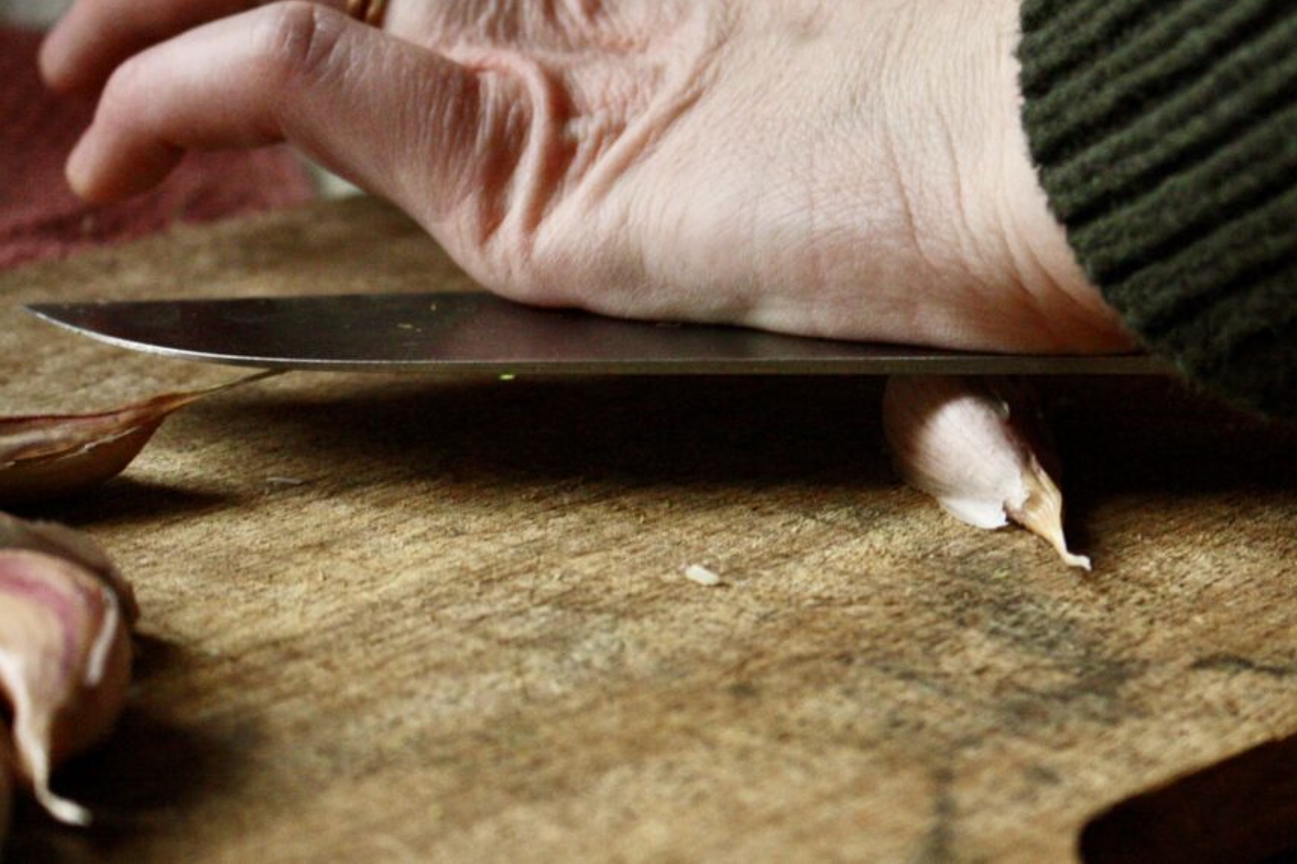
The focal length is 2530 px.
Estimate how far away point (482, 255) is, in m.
0.38
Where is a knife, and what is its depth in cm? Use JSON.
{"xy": [501, 339], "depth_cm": 36.7}
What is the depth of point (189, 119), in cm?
40.5
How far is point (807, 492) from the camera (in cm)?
35.4
